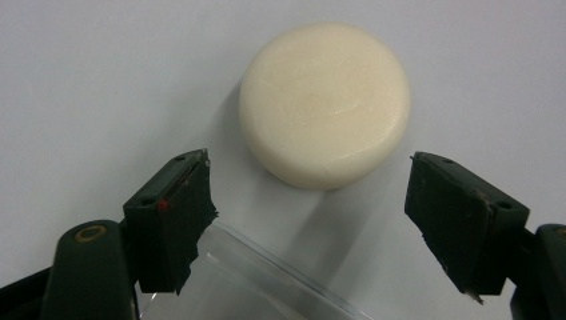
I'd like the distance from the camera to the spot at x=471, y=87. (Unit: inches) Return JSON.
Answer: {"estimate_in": 5.7}
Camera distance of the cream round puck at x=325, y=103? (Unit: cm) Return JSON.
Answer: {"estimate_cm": 10.6}
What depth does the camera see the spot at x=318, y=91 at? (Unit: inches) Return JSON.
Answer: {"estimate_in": 4.2}
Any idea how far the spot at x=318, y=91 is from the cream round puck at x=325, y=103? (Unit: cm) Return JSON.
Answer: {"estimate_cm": 0.5}
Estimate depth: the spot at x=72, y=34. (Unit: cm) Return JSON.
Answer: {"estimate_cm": 15.6}
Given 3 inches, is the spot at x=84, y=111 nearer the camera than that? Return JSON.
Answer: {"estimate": false}
